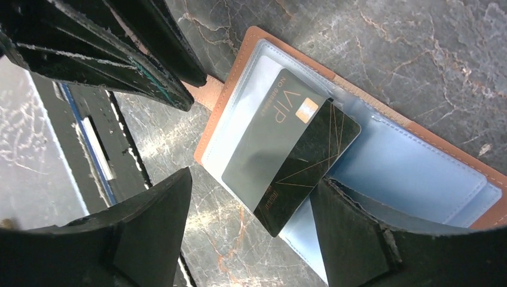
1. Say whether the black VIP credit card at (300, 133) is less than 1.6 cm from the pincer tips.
no
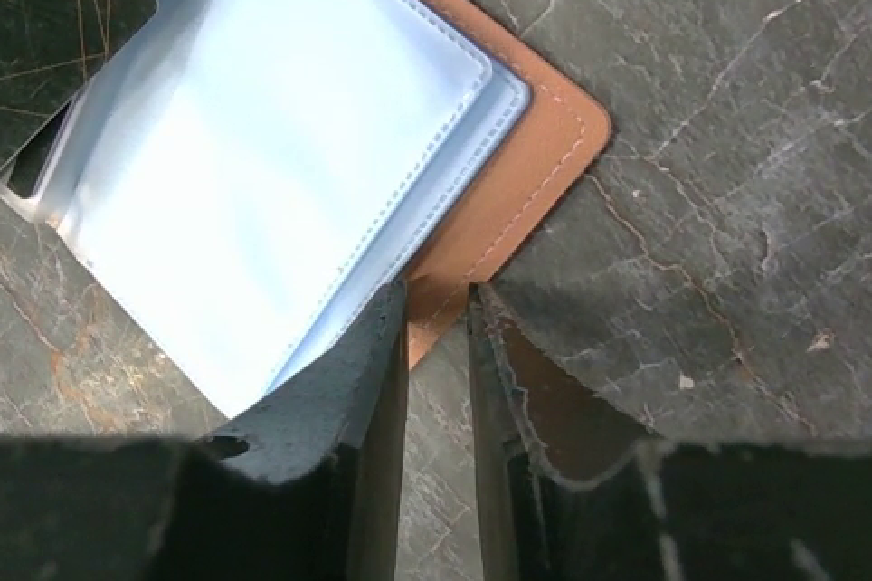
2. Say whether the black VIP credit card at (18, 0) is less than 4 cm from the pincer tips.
no
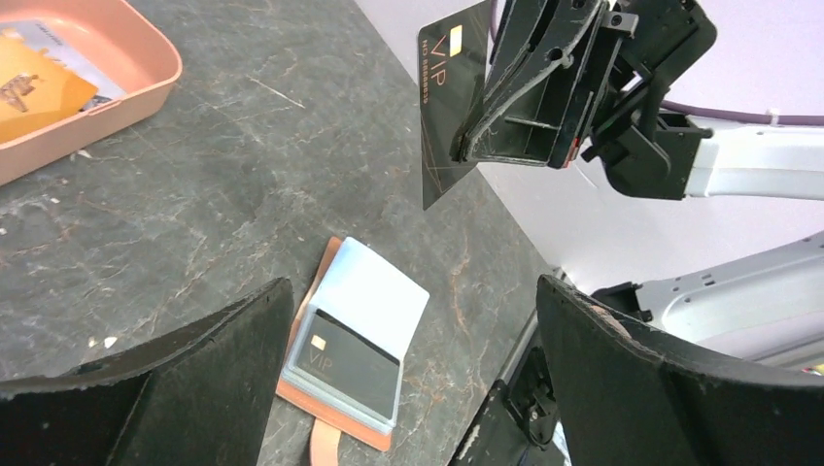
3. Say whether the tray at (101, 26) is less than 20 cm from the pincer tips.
no
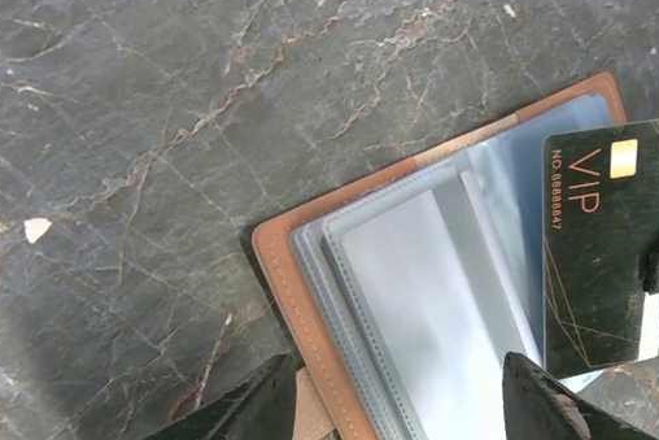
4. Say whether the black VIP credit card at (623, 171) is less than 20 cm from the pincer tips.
yes
